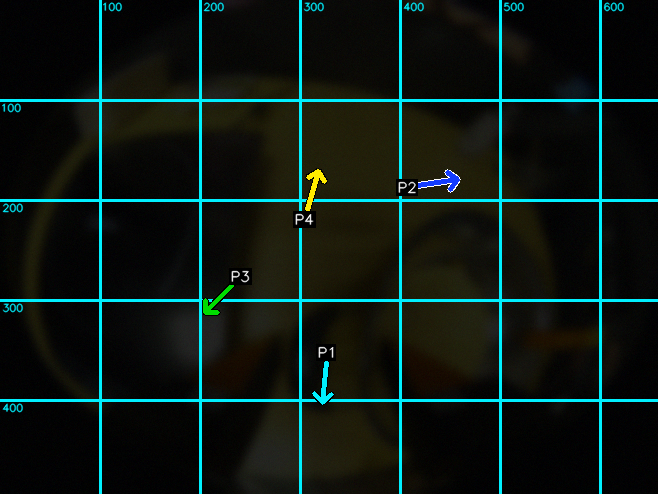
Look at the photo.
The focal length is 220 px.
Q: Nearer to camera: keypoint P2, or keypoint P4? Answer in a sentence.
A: Keypoint P4 is in front.
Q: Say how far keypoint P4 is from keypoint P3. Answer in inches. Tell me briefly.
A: Approximately 8.1 in.
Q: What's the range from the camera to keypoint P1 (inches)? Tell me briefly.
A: 3.9 in, roughly.
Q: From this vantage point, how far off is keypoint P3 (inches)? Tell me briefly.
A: Maybe 4.7 in.
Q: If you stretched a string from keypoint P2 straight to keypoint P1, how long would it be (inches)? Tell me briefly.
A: roughly 16.0 in
